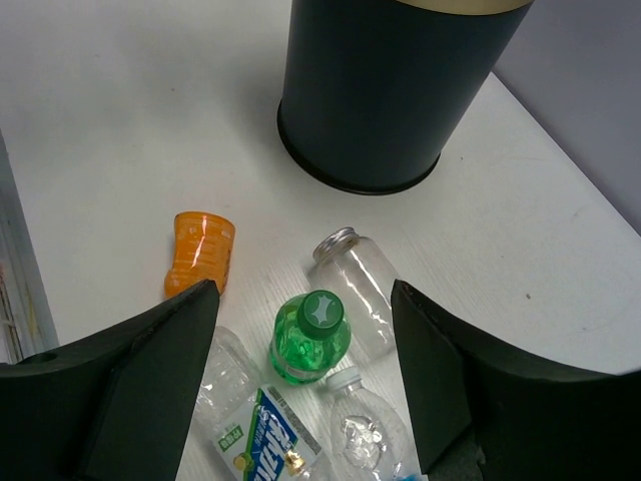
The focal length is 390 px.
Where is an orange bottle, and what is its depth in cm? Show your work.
Position in the image: (205, 234)
Edges: (174, 253), (229, 261)
Span in the image = sqrt((229 - 174)**2 + (261 - 253)**2) = 56 px
Physical span ~ 5.3 cm
Depth = focal length * physical span / span in the image = 390 * 5.3 / 56 = 36.9 cm
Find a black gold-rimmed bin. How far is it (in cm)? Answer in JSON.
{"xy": [384, 74], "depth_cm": 34.5}
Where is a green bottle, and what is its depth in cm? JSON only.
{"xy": [312, 335], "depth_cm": 26.3}
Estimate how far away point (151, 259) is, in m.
0.421
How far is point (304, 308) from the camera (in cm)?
25.9
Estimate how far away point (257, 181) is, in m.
0.484
